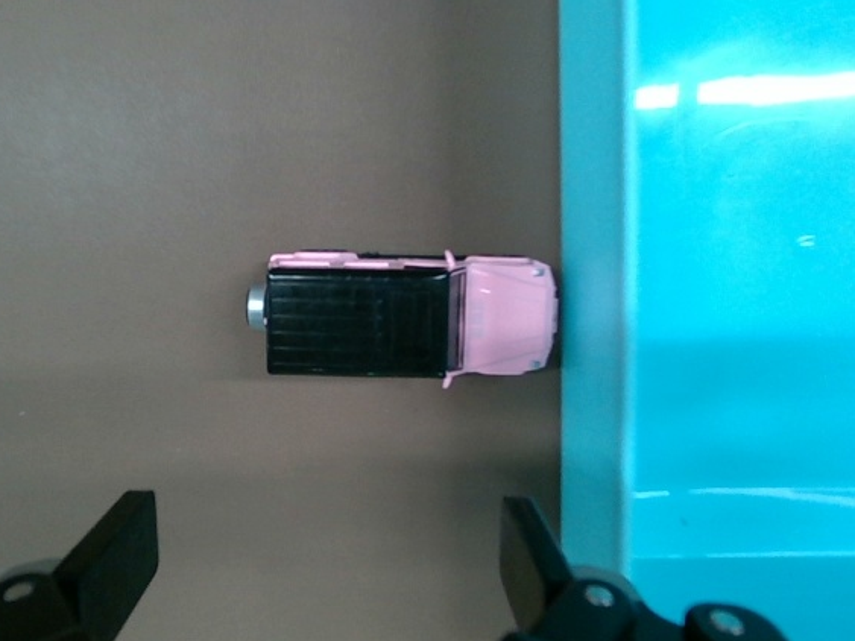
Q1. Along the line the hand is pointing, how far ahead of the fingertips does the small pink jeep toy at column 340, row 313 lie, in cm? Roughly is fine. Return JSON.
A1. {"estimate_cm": 7}

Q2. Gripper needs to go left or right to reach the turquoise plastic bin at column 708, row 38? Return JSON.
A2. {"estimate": "right"}

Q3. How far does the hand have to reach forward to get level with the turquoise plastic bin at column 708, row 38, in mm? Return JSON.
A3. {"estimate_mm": 112}

